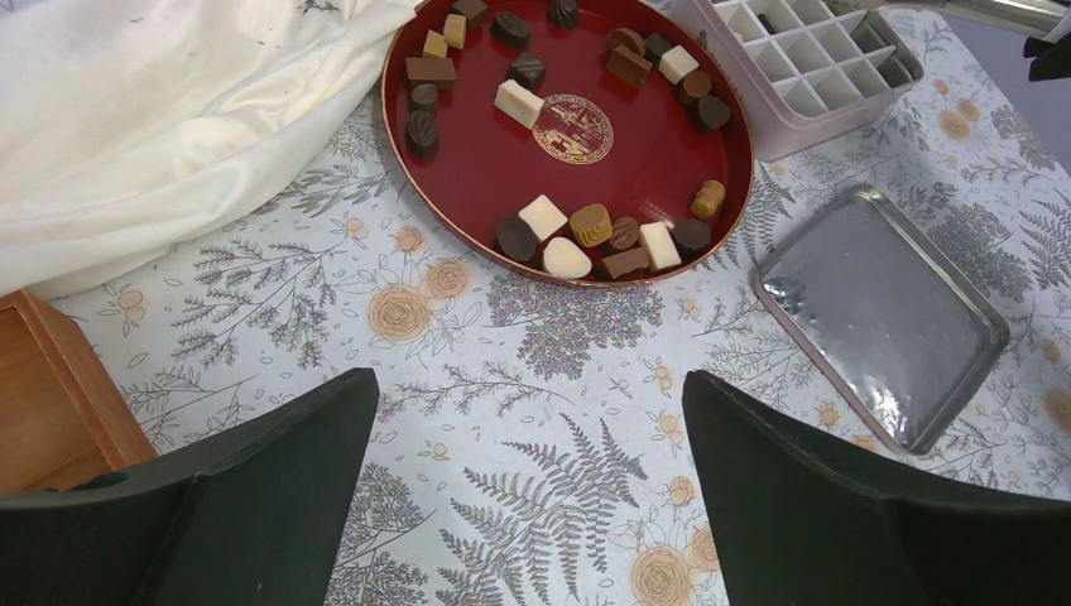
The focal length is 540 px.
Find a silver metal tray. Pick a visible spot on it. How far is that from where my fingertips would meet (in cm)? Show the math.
Where the fingertips would meet: at (530, 377), depth ≈ 14.9 cm
Silver metal tray: at (883, 312), depth ≈ 45.1 cm
Ahead = object depth - fingertip depth = 45.1 - 14.9 = 30.2 cm
Right of the fingertips ≈ 29.1 cm
Down from the fingertips ≈ -1.6 cm
Straight-line distance = √(ahead² + right² + down²) = √(30.2² + 29.1² + (-1.6)²) = 42.0 cm
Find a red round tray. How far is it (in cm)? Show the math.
Location: (637, 169)
Edge pixels: (392, 142), (750, 142)
Size in the image = 750 - 392 = 358 px
Physical size ≈ 29.4 cm
Depth = focal length · physical size / size in the image = 540 · 29.4 / 358 = 44.3 cm
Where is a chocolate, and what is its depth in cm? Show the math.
Location: (422, 131)
Edge pixels: (422, 111), (422, 157)
Size in the image = 157 - 111 = 46 px
Physical size ≈ 3.4 cm
Depth = focal length · physical size / size in the image = 540 · 3.4 / 46 = 39.9 cm
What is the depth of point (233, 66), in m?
0.36
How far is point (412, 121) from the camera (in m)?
0.39
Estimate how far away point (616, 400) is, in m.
0.37
